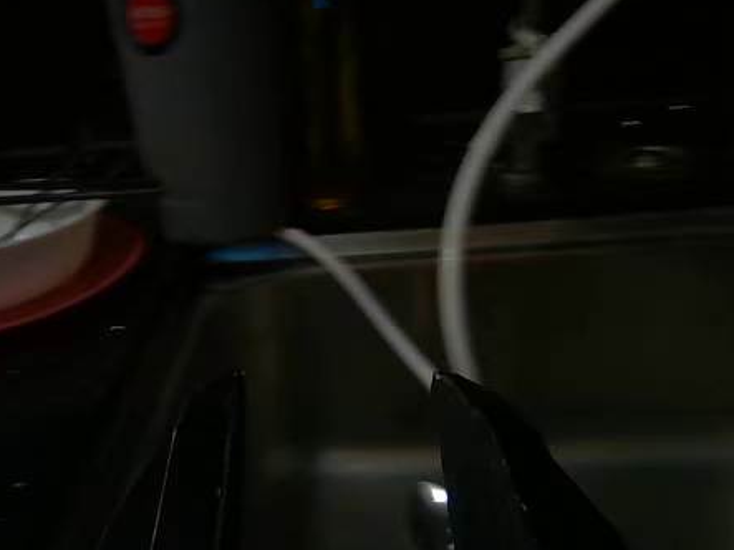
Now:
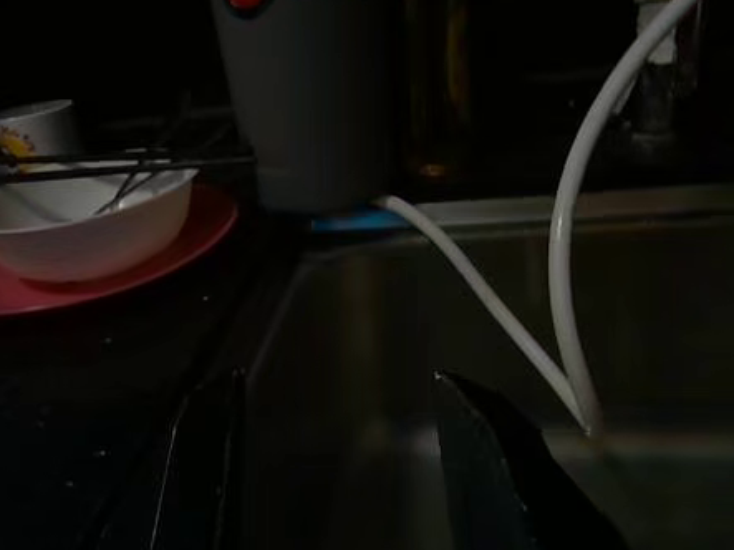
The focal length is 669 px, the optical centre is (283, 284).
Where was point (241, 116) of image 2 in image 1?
[144, 149]
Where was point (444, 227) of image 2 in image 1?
[342, 258]
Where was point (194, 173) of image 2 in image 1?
[101, 203]
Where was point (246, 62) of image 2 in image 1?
[150, 96]
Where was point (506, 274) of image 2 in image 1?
[398, 302]
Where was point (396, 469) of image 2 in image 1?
[300, 494]
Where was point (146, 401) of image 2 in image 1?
[62, 432]
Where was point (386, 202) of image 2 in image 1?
[285, 234]
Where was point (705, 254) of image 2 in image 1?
[569, 281]
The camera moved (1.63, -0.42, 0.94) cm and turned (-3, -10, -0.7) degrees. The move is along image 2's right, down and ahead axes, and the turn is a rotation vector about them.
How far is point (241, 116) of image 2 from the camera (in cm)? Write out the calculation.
Match in image 1: (144, 149)
Lens distortion: small
Corrected for the turn = (144, 149) rotated by (3, 10, 0.7) degrees = (264, 114)
Parallax in x = 264 - 241 = 23 px
Pixels from centre = 264 - 283 = -19 px
Depth = (focal length * move right - pixels from centre * move ahead) / parallax = (669 * 1.63 - (-19) * 0.94) / 23 = (1090.47 - (-17.86)) / 23 = 1108.33 / 23 = 48.2 cm
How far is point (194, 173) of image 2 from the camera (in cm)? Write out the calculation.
Match in image 1: (101, 203)
Lens distortion: small
Corrected for the turn = (101, 203) rotated by (3, 10, 0.7) degrees = (222, 169)
Parallax in x = 222 - 194 = 28 px
Pixels from centre = 222 - 283 = -61 px
Depth = (focal length * move right - pixels from centre * move ahead) / parallax = (669 * 1.63 - (-61) * 0.94) / 28 = (1090.47 - (-57.34)) / 28 = 1147.81 / 28 = 41.0 cm
